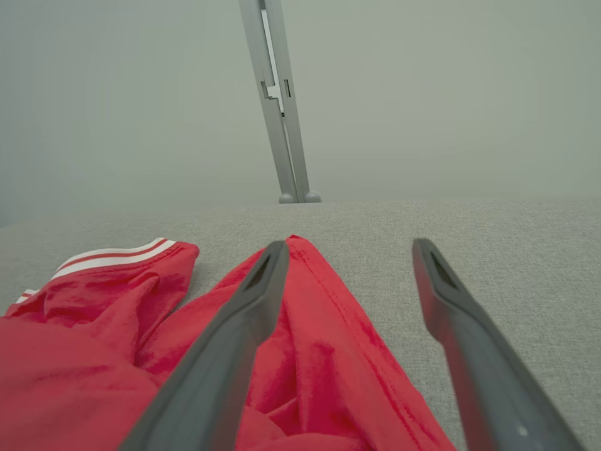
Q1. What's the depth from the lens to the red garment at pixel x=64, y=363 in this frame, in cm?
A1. 18.7cm

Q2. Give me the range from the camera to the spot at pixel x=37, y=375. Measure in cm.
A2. 19.0cm

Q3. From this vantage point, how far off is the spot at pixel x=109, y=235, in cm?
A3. 42.8cm

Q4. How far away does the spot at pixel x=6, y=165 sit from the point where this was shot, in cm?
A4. 90.3cm

